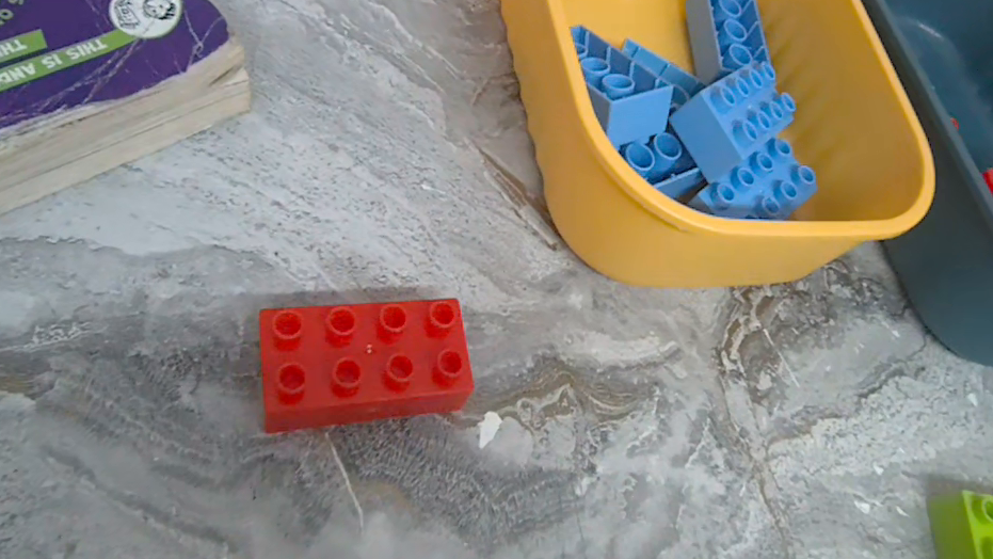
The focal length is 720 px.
- Across the image, toward the studs-up red brick at (367, 361), which way does the blue brick at (722, 18) need to go? Left or right?
- left
- In image coordinates, must the studs-up red brick at (367, 361) move up or down to reach the blue brick at (722, 18)?
- up
- Depth relative to the camera, the blue brick at (722, 18) vs the studs-up red brick at (367, 361): closer or farther?
- farther
